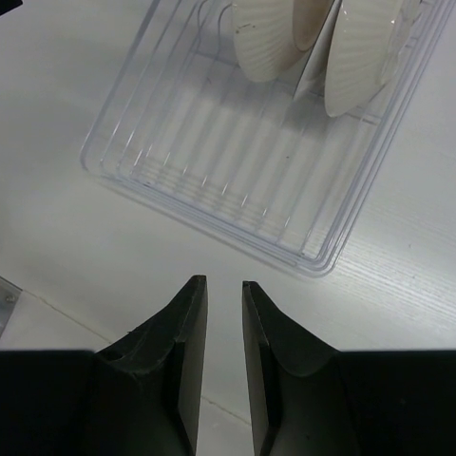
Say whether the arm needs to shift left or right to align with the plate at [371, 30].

Right.

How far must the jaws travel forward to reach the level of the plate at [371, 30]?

9.5 in.

